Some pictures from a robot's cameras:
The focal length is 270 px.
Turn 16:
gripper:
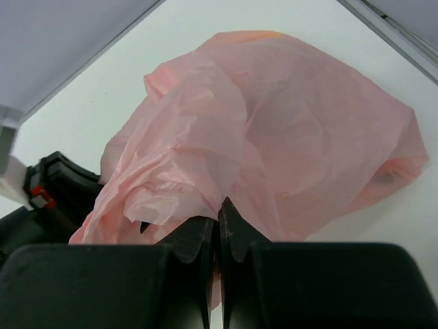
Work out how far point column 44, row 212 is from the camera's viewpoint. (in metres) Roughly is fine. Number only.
0.21

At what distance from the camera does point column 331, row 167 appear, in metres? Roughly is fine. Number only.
0.30

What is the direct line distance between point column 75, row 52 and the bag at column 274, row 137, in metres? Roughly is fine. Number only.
0.50

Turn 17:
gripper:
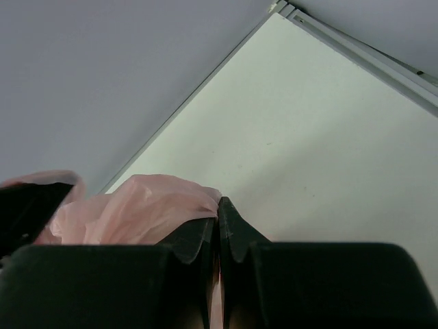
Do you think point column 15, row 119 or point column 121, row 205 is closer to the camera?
point column 121, row 205

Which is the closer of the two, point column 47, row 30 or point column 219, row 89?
point column 47, row 30

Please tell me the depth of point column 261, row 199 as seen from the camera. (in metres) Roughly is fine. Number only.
0.43

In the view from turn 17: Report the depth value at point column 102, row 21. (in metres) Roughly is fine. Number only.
0.48

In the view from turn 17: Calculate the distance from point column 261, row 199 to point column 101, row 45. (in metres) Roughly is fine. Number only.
0.41

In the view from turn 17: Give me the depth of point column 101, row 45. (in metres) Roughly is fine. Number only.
0.51

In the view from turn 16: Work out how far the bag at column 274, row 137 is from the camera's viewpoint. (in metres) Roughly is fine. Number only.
0.31

